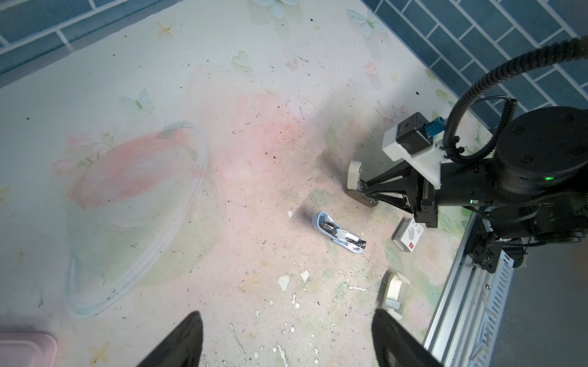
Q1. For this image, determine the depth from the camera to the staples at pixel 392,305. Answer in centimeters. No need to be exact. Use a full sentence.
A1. The camera sees the staples at pixel 392,305 at a depth of 35 centimetres.

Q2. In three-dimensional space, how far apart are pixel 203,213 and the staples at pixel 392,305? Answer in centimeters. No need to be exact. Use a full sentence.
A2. Pixel 203,213 and the staples at pixel 392,305 are 34 centimetres apart.

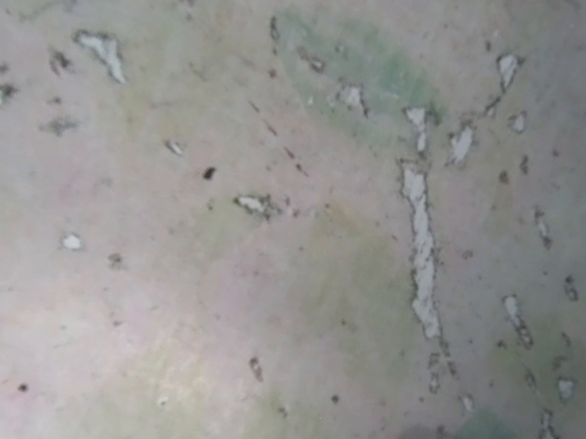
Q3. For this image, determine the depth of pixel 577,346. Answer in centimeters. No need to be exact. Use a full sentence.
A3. The camera sees pixel 577,346 at a depth of 9 centimetres.

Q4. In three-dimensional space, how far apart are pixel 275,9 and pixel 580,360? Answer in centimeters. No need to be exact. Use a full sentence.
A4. Pixel 275,9 and pixel 580,360 are 9 centimetres apart.

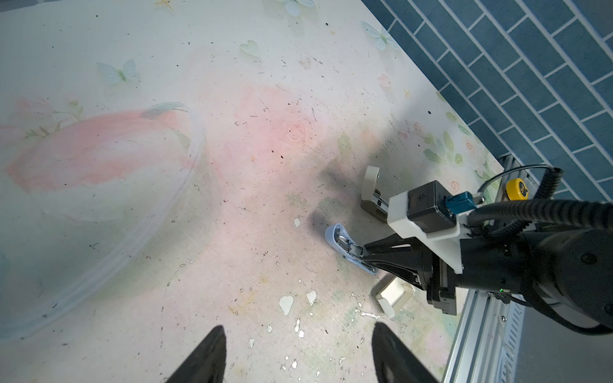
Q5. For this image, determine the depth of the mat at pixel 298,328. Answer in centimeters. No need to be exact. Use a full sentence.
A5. The camera sees the mat at pixel 298,328 at a depth of 26 centimetres.

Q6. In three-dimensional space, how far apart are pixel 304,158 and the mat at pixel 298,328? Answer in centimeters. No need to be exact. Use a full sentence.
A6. Pixel 304,158 and the mat at pixel 298,328 are 22 centimetres apart.

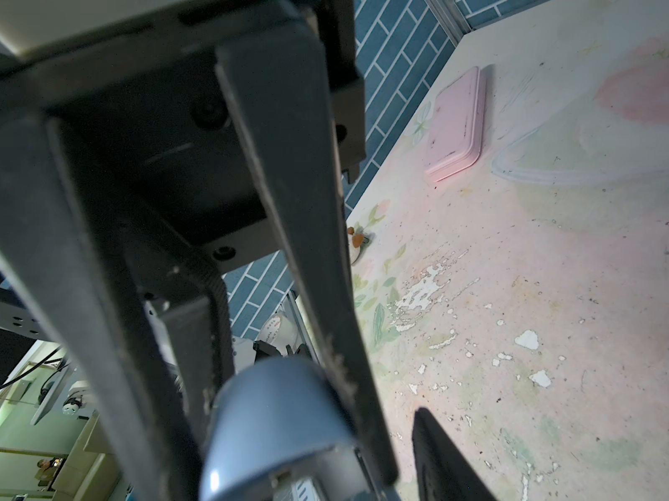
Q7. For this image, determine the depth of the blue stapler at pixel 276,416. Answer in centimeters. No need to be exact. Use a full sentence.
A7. The camera sees the blue stapler at pixel 276,416 at a depth of 6 centimetres.

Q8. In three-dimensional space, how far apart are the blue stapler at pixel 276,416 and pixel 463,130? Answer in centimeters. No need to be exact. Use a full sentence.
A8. The blue stapler at pixel 276,416 and pixel 463,130 are 50 centimetres apart.

